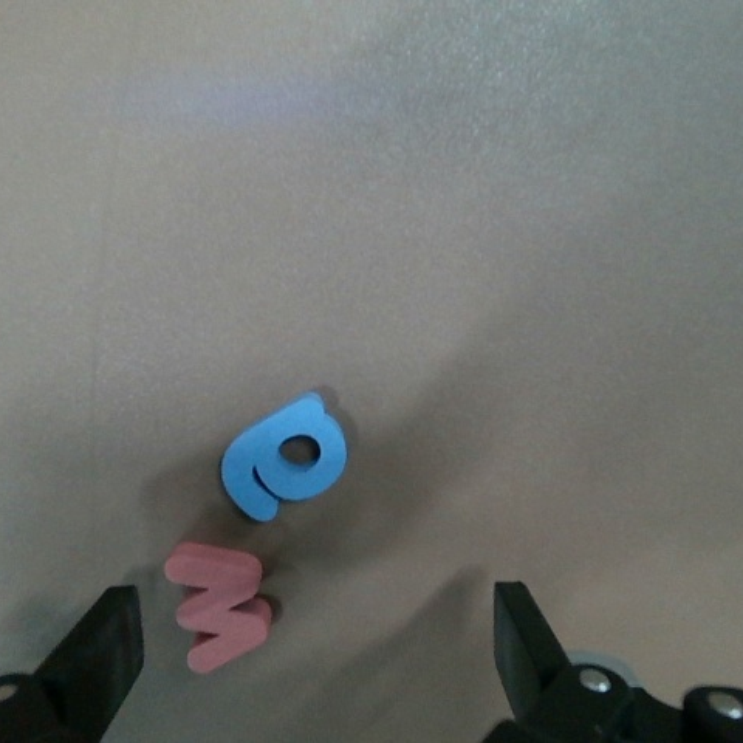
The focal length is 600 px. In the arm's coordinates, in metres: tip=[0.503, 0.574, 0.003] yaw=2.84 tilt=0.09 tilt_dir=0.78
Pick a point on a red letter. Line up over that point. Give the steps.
Red letter: at (220, 602)
Going straight down, the gripper lands at: (319, 585)
Offset right in the picture ~ -0.026 m
Offset up in the picture ~ -0.001 m
Picture right, in the arm's axes = (cos(yaw), sin(yaw)) = (cos(2.84), sin(2.84)) = (-0.955, 0.297)
Picture up, in the arm's axes = (-sin(yaw), cos(yaw)) = (-0.297, -0.955)
Move = offset right * picture right + offset up * picture up = -0.026 * (-0.955, 0.297) + (-0.001) * (-0.297, -0.955) = (0.025, -0.007) m
Target = tip + move = (0.503, 0.574) + (0.025, -0.007) = (0.528, 0.567) m
Distance to move = sqrt(0.025**2 + (-0.007)**2) = 0.026 m
Lined up before moving (within 0.02 m)? 0.026 >= 0.02, so no
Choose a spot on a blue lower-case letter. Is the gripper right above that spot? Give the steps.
Blue lower-case letter: at (285, 458)
Going straight down, the gripper lands at: (319, 585)
Offset right in the picture ~ -0.008 m
Offset up in the picture ~ 0.038 m
Picture right, in the arm's axes = (cos(yaw), sin(yaw)) = (cos(2.84), sin(2.84)) = (-0.955, 0.297)
Picture up, in the arm's axes = (-sin(yaw), cos(yaw)) = (-0.297, -0.955)
Move = offset right * picture right + offset up * picture up = -0.008 * (-0.955, 0.297) + 0.038 * (-0.297, -0.955) = (-0.004, -0.039) m
Target = tip + move = (0.503, 0.574) + (-0.004, -0.039) = (0.499, 0.535) m
Distance to move = sqrt((-0.004)**2 + (-0.039)**2) = 0.039 m
Lined up (within 0.02 m)? 0.039 >= 0.02, so no
